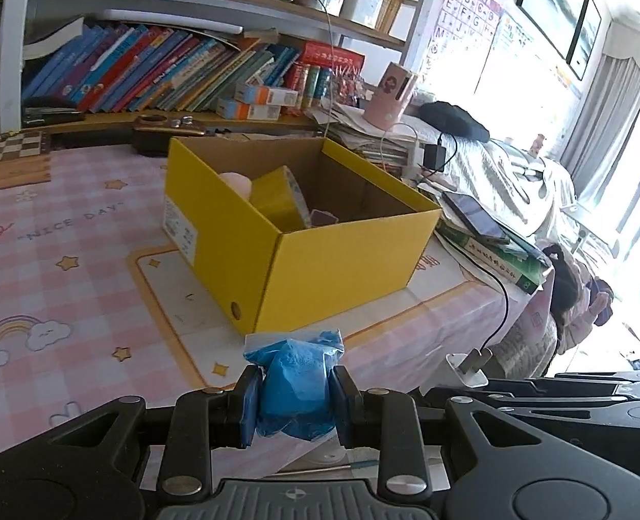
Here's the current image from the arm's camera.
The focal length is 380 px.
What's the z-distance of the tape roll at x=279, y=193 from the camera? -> The distance from the camera to the tape roll at x=279, y=193 is 15.9in.
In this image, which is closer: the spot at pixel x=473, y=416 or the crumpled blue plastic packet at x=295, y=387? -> Looking at the spot at pixel x=473, y=416 and the crumpled blue plastic packet at x=295, y=387, what sits nearer the lens is the spot at pixel x=473, y=416.
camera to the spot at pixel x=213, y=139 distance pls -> In this image, the depth of the spot at pixel x=213, y=139 is roughly 16.5in.
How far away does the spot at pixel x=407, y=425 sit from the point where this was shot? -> In this image, the depth of the spot at pixel x=407, y=425 is roughly 3.2in.
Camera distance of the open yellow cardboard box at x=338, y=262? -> From where the picture was taken, the open yellow cardboard box at x=338, y=262 is about 13.3in away.
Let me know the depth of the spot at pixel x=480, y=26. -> Measured from the camera, the spot at pixel x=480, y=26 is 56.6in away.
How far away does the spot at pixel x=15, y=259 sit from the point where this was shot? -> The spot at pixel x=15, y=259 appears at a camera distance of 12.5in.
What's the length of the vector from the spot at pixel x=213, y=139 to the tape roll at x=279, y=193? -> Straight-line distance, the spot at pixel x=213, y=139 to the tape roll at x=279, y=193: 4.2in.
